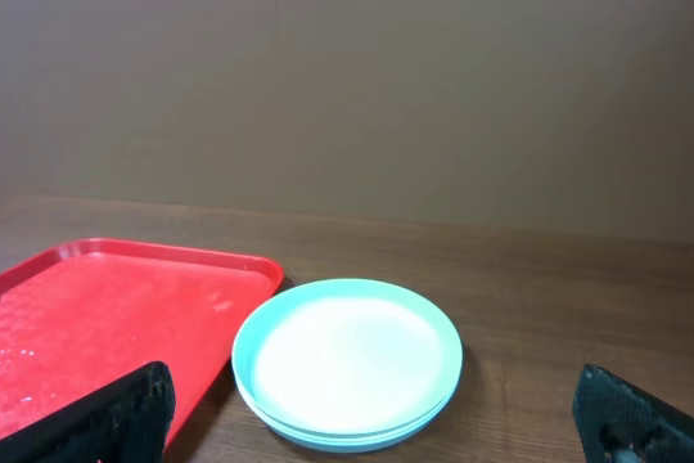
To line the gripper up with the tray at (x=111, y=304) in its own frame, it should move 10 inches left and 7 inches down.
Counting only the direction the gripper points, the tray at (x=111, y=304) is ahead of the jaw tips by 11 inches.
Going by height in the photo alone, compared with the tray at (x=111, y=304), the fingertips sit lower.
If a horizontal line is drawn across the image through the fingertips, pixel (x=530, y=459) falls below it.
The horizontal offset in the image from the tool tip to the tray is 10 inches left.
